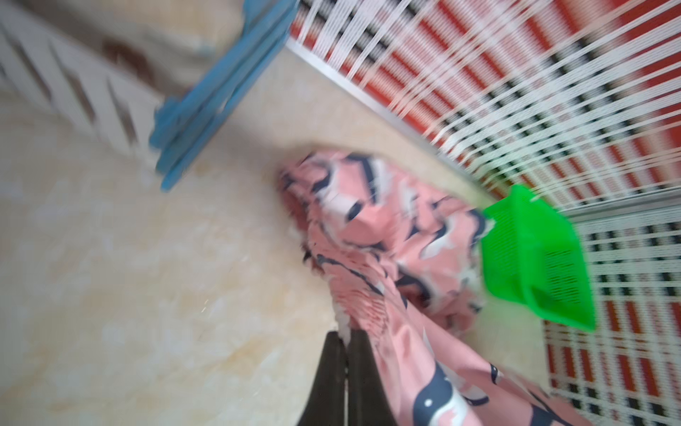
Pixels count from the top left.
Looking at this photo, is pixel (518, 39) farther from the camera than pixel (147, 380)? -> yes
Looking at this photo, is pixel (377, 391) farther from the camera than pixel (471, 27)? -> no
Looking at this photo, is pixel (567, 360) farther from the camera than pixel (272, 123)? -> yes
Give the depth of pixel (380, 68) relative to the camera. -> Roughly 0.445 metres from the viewpoint.
